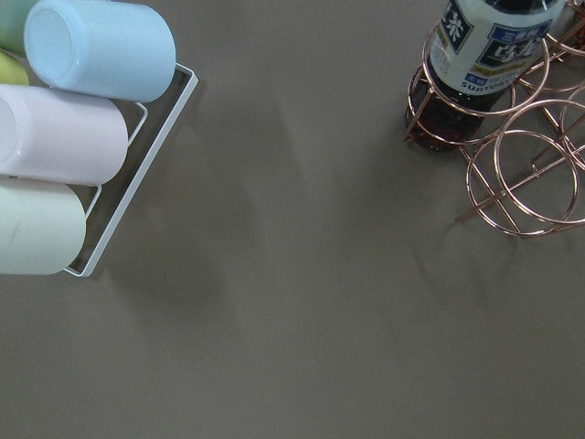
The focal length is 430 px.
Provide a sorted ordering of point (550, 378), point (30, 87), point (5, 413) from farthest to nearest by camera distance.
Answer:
point (5, 413)
point (550, 378)
point (30, 87)

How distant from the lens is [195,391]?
1.286ft

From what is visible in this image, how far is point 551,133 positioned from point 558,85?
0.161ft

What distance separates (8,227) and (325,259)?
252 millimetres

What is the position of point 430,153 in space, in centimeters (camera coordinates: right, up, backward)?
(13.3, 6.6, -40.9)

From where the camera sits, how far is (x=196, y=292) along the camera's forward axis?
406 mm

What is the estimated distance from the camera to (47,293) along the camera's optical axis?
0.42m

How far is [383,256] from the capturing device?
398 millimetres

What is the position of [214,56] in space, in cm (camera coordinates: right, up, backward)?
(-8.1, 17.2, -44.1)

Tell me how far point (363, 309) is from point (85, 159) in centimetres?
26.4

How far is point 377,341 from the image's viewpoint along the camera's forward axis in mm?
387

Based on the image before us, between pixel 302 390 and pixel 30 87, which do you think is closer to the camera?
pixel 30 87

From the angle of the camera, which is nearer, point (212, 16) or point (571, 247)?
point (571, 247)

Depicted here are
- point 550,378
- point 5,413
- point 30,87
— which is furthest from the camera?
point 5,413

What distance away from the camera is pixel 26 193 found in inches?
11.55

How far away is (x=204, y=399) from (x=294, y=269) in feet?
0.47

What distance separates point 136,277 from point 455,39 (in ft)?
1.11

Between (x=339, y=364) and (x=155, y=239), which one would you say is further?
(x=155, y=239)

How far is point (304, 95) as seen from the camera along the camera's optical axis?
42.7 cm

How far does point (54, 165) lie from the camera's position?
0.29m

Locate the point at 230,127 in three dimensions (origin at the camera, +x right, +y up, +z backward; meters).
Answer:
(-0.063, 0.095, -0.428)

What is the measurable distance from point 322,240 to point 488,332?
17.0 cm

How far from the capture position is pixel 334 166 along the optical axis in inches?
16.30
